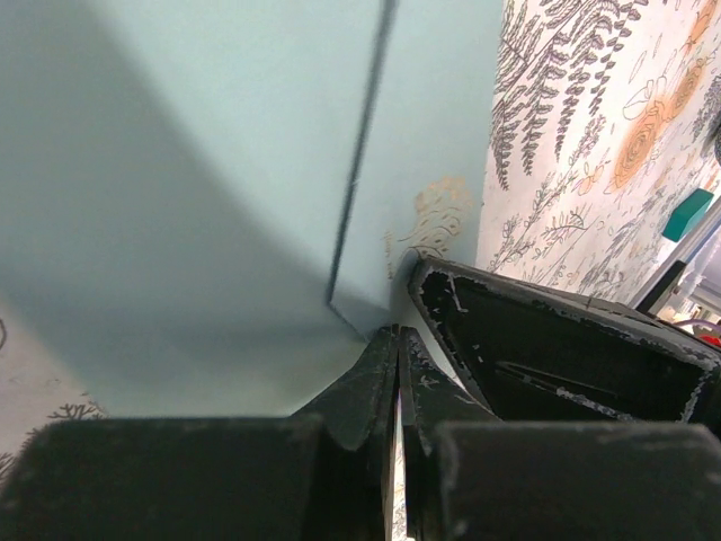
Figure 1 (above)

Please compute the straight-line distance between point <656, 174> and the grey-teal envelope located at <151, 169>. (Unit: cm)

A string stretched from point <656, 174> to the grey-teal envelope located at <151, 169> would measure 28.2 centimeters.

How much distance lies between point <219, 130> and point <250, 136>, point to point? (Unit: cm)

Point <219, 130> and point <250, 136> sit about 0.6 centimeters from each other.

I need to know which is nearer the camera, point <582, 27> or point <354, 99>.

Between point <354, 99> and point <582, 27>, the nearer to the camera turns out to be point <354, 99>.

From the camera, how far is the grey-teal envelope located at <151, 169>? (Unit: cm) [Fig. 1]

The grey-teal envelope located at <151, 169> is at a depth of 7.8 centimeters.

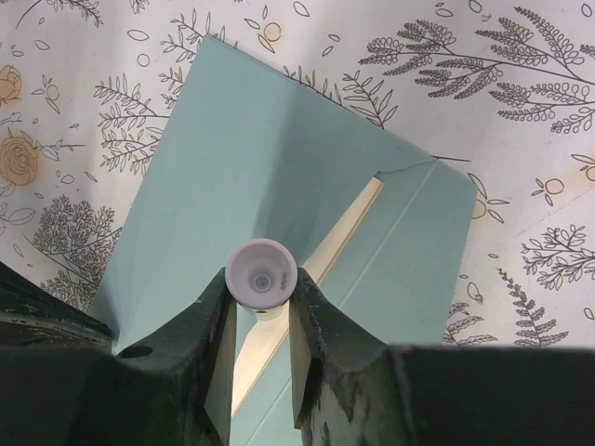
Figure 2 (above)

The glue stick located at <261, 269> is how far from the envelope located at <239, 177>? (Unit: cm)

The distance separating the envelope located at <239, 177> and the glue stick located at <261, 269> is roughly 7.6 centimeters.

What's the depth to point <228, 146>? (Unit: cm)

From where the picture was taken, point <228, 146> is about 17.8 centimeters away.

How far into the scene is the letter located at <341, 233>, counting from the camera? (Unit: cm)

Measured from the camera, the letter located at <341, 233> is 17.3 centimeters away.

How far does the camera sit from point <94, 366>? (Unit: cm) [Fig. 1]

The distance from the camera to point <94, 366> is 9.0 centimeters.

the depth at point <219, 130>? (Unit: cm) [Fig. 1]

The camera is separated from point <219, 130> by 8.2 centimeters.

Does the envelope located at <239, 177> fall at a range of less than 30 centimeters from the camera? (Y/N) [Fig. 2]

Y.

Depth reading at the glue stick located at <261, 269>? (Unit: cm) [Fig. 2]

The glue stick located at <261, 269> appears at a camera distance of 11.2 centimeters.

